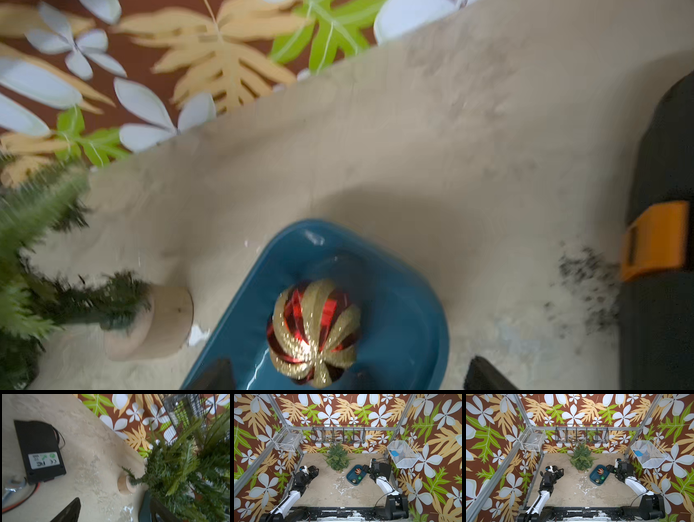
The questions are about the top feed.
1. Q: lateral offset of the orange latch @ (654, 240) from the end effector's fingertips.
Roughly 18 cm right for the orange latch @ (654, 240).
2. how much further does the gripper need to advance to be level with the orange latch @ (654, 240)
About 8 cm.
